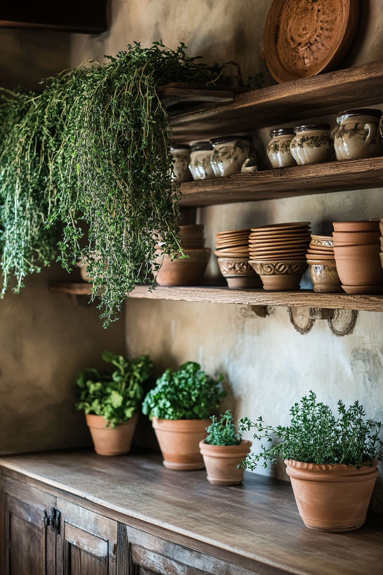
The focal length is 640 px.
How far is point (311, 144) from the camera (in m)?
1.94
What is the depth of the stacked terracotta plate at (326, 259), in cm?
187.6
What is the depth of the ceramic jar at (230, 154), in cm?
221.9
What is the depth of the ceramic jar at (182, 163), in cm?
245.5
